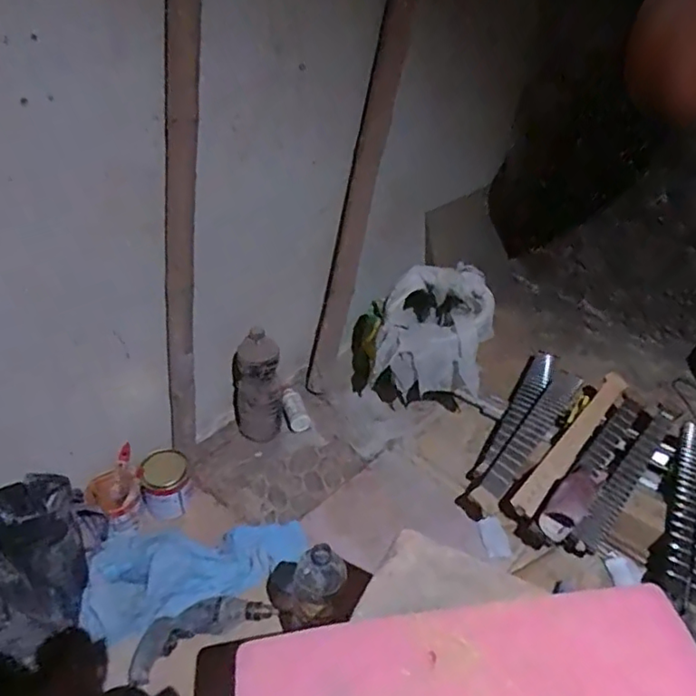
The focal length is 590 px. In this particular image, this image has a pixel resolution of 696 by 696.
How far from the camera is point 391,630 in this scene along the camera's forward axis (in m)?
0.687

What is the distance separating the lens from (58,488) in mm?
1055

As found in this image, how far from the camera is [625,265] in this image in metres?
1.750

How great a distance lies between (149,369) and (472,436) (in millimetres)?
798

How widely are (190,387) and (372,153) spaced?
67.2 cm

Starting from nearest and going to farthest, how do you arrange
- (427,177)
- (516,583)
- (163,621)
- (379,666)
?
(379,666) < (516,583) < (163,621) < (427,177)

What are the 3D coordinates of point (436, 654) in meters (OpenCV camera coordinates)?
(0.101, 0.352, 0.672)

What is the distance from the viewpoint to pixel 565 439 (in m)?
1.383

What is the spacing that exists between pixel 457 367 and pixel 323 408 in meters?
0.362

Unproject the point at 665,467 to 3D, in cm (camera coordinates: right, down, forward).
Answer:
(73.8, 27.7, 136.2)

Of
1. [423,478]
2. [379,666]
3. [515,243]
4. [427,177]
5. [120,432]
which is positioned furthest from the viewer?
[515,243]

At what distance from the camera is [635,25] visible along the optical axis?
1.447 m

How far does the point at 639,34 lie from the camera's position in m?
1.460

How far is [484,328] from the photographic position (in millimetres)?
1397

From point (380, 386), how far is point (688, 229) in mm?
970

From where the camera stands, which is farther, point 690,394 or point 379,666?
point 690,394

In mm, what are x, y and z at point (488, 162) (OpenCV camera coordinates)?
(407, -536, 1695)

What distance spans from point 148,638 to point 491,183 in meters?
1.478

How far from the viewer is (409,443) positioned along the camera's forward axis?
4.818ft

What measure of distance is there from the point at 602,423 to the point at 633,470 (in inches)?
5.28

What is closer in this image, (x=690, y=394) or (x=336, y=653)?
(x=336, y=653)

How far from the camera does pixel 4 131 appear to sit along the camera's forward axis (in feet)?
3.023

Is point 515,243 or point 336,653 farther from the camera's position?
point 515,243
